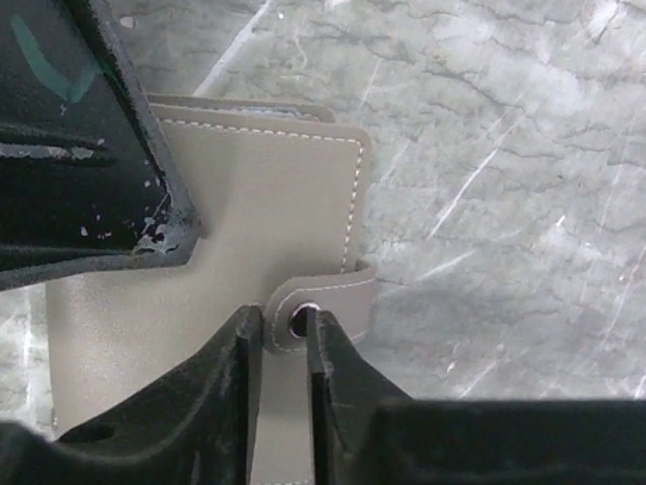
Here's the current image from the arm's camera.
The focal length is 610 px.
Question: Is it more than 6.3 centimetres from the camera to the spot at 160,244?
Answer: yes

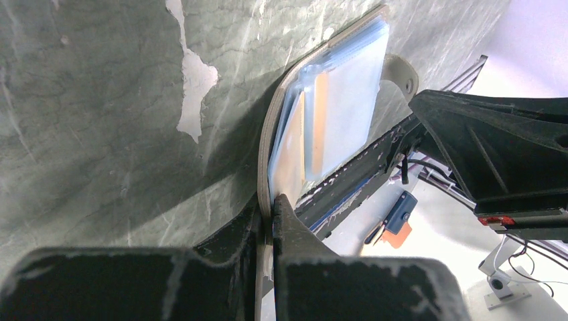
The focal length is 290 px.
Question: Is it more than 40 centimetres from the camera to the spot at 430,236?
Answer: yes

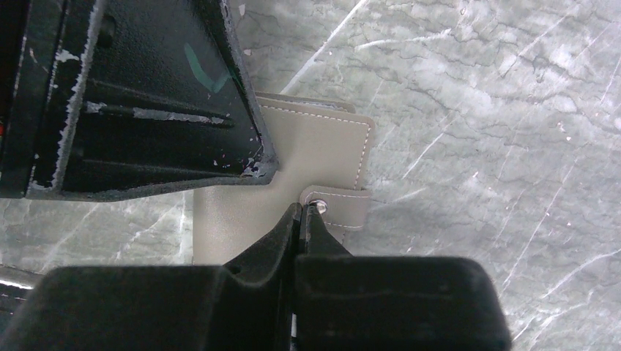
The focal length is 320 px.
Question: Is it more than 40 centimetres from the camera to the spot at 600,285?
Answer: no

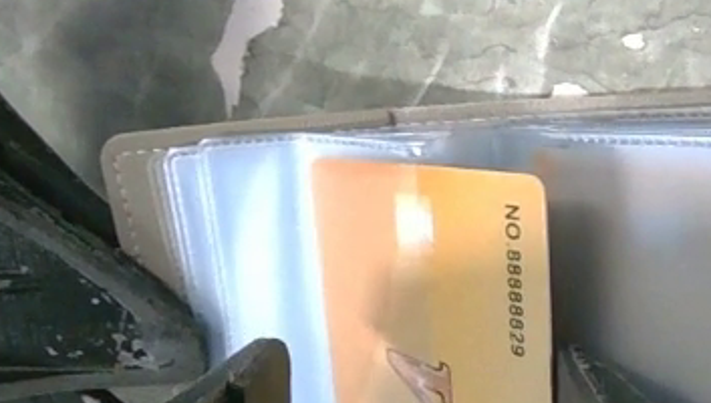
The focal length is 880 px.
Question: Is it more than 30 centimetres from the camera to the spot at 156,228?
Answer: no

